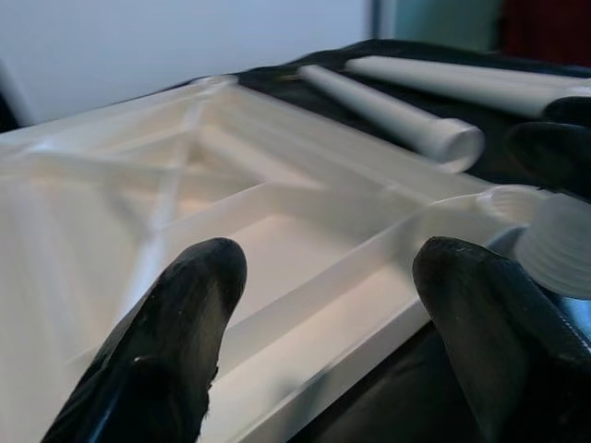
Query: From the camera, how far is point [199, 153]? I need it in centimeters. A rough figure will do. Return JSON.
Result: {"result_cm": 42}
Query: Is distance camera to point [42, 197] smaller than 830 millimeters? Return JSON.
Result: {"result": true}
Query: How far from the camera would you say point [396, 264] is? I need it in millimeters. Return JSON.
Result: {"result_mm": 236}
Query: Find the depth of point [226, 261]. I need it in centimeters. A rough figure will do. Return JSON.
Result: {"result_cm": 9}
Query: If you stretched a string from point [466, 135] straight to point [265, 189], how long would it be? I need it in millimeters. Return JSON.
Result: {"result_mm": 201}
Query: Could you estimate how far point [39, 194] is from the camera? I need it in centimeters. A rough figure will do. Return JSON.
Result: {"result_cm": 37}
